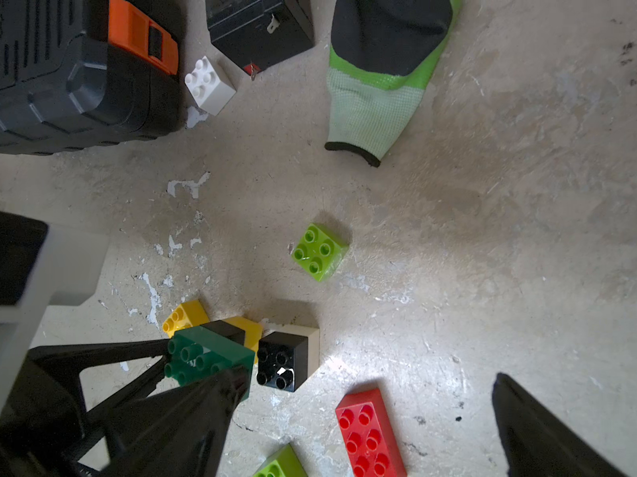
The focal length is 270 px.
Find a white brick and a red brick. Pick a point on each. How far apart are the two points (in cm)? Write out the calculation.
White brick: at (209, 84), depth ≈ 24.4 cm
Red brick: at (368, 434), depth ≈ 19.4 cm
Offset in the image plane ≈ 29.9 cm
Depth offset = 24.4 - 19.4 = 5.0 cm
Straight-line distance = sqrt(offset in the image plane^2 + depth offset^2) = sqrt(29.9^2 + 5.0^2) = 30.3 cm
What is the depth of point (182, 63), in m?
0.282
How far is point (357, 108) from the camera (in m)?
0.195
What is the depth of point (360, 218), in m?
0.217
